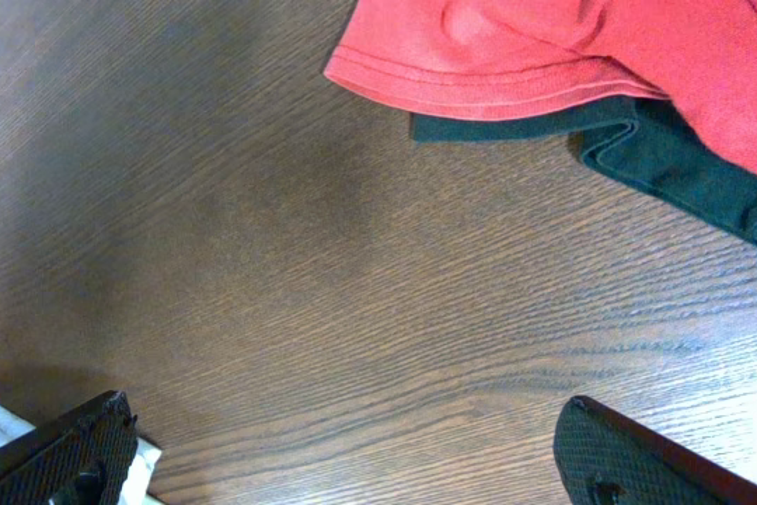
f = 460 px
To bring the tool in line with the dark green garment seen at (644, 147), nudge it right.
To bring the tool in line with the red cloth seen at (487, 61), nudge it right.
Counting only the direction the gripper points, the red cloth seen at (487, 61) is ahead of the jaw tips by 15.4cm.
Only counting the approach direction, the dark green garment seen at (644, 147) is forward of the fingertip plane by 11.7cm.
